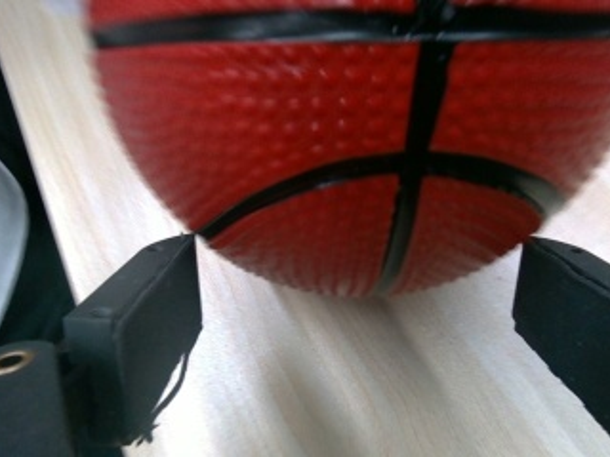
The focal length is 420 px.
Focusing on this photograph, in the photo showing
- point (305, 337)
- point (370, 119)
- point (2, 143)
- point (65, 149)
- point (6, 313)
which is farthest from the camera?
point (2, 143)

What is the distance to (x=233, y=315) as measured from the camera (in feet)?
0.478

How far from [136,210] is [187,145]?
0.109 metres

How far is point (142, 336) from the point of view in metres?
0.068

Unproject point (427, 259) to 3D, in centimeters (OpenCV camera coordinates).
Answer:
(2.6, 0.7, 8.6)

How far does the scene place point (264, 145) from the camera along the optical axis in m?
0.065

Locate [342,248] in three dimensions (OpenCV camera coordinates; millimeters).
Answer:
(7, 4, 80)

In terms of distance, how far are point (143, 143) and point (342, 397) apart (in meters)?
0.096

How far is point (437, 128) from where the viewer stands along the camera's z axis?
0.203 ft

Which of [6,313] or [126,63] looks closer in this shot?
[126,63]

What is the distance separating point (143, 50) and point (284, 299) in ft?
0.322

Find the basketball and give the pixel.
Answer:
[365, 122]

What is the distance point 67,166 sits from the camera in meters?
0.182

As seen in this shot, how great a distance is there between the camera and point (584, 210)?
14.8 cm

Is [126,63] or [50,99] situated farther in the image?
[50,99]

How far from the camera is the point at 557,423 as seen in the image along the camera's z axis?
12.0 cm

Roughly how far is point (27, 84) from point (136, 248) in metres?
0.116

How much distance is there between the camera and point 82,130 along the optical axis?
0.626 feet
